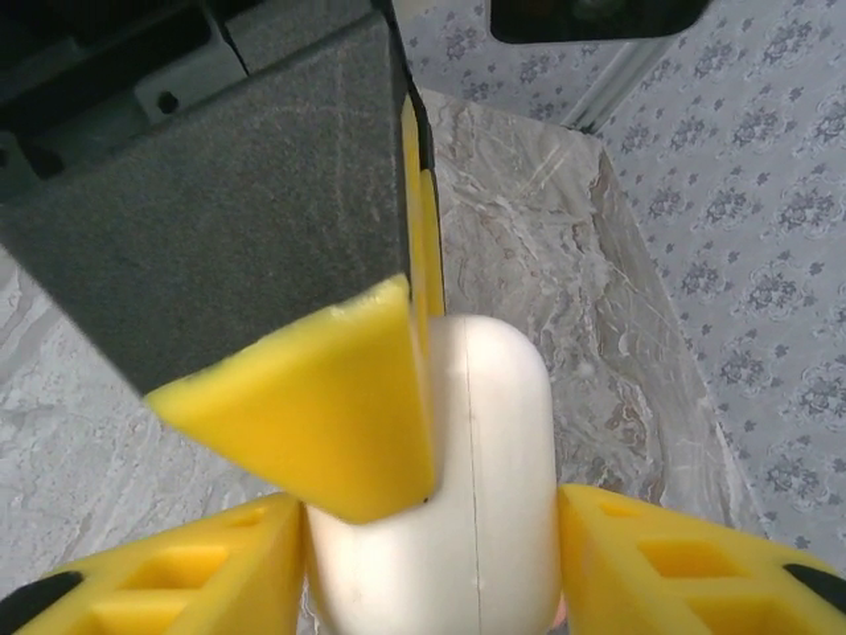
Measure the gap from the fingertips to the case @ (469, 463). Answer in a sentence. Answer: Measured at the fingertips, my distance to the case @ (469, 463) is 18mm.
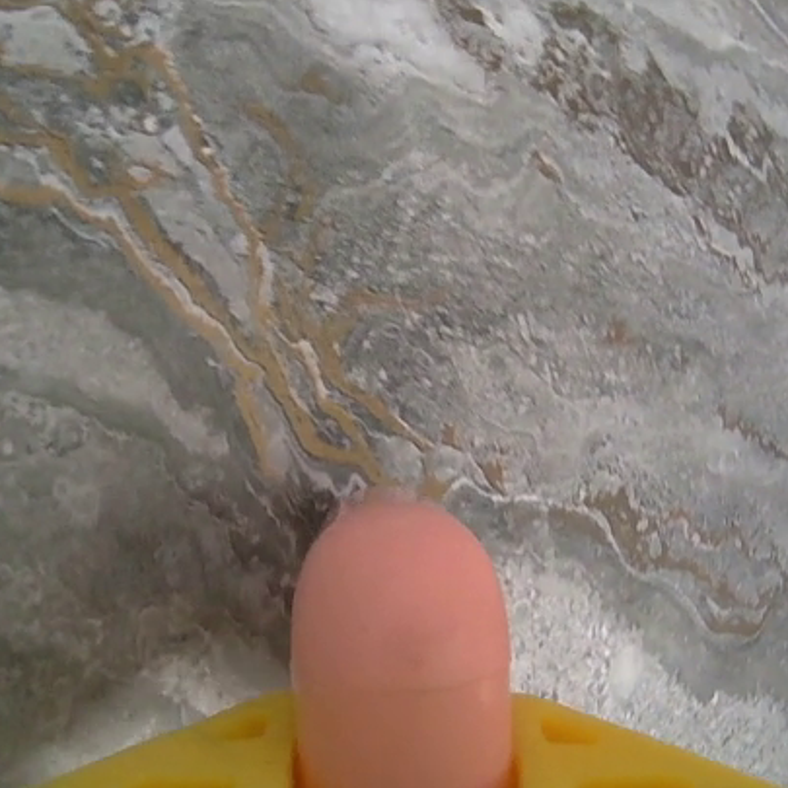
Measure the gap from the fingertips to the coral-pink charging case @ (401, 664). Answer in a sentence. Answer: Measured at the fingertips, my distance to the coral-pink charging case is 24mm.
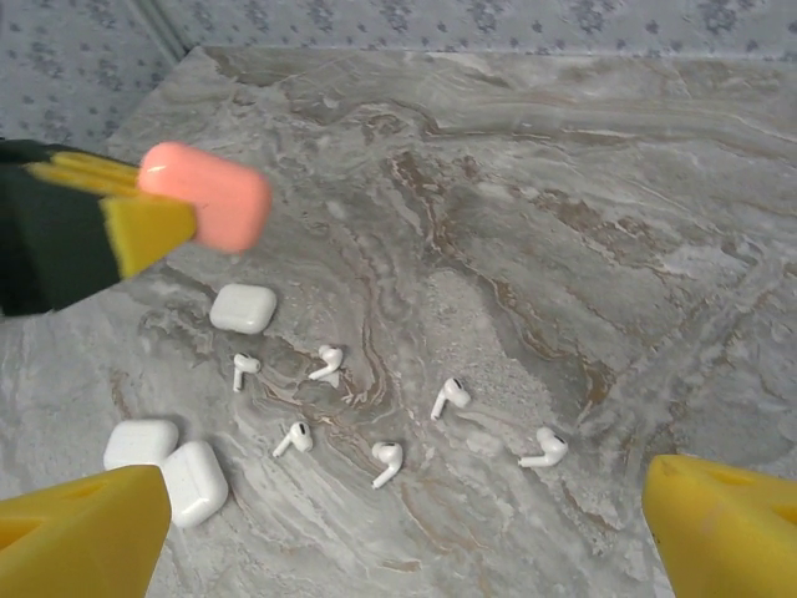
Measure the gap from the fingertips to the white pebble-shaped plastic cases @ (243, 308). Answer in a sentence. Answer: Measured at the fingertips, my distance to the white pebble-shaped plastic cases is 364mm.
